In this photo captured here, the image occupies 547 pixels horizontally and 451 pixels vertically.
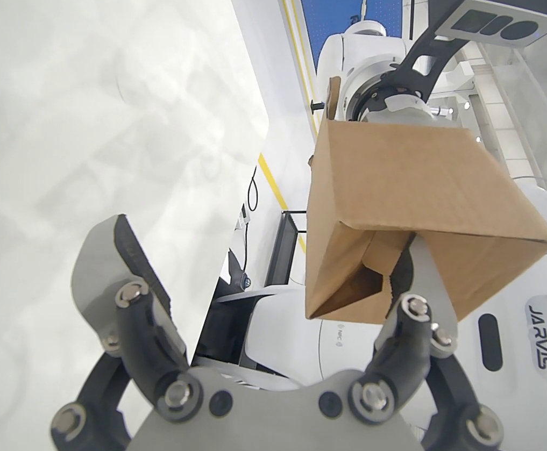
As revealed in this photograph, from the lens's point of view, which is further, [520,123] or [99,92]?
[520,123]

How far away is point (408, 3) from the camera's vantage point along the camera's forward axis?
226.1 centimetres

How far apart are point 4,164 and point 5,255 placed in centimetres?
6.6

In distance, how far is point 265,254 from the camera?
2.09m

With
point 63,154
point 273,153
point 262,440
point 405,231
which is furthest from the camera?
point 273,153

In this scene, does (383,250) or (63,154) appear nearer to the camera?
(383,250)

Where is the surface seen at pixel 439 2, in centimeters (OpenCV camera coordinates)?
(9.1, -12.2, 12.9)

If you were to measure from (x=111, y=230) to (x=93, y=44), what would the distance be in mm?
255

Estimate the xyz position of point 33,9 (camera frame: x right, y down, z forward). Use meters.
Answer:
(-0.190, -0.171, 0.182)

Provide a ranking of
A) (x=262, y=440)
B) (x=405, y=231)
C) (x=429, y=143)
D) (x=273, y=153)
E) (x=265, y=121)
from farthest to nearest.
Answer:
(x=273, y=153) > (x=265, y=121) > (x=429, y=143) > (x=405, y=231) > (x=262, y=440)

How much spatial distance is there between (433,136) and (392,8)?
301.9 cm

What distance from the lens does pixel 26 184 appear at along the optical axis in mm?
191

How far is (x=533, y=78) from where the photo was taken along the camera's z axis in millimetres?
3688

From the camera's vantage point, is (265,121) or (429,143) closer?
(429,143)

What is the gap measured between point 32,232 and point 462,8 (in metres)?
0.32

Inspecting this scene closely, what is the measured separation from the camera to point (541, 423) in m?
0.24

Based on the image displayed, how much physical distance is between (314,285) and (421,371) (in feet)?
0.22

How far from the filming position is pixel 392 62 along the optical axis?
0.22 metres

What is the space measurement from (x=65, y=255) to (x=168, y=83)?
0.789ft

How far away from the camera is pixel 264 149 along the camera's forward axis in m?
2.10

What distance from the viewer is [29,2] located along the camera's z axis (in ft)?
0.59

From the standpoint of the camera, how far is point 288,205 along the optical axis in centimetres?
256.9

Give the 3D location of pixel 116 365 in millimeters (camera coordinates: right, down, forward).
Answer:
(-45, 41, 73)
